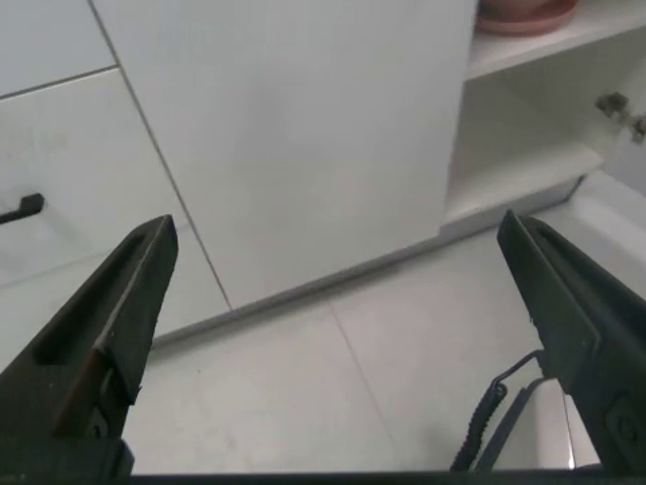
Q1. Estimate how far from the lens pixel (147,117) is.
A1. Approx. 438 millimeters.

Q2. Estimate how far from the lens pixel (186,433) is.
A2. Approx. 690 millimeters.

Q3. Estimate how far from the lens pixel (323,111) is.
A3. Approx. 511 millimeters.

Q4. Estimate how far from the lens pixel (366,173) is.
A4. Approx. 606 millimeters.

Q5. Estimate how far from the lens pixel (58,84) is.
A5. Approx. 388 millimeters.

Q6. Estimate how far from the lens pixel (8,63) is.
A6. Approx. 363 millimeters.

